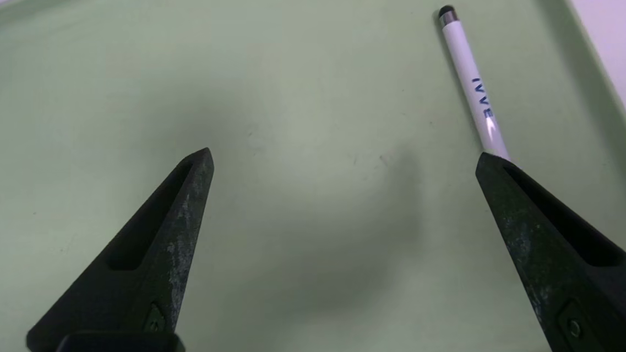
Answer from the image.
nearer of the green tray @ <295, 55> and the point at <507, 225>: point at <507, 225>
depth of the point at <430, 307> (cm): 17
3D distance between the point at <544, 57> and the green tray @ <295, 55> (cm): 13
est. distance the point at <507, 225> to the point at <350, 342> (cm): 10
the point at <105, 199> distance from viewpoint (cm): 19
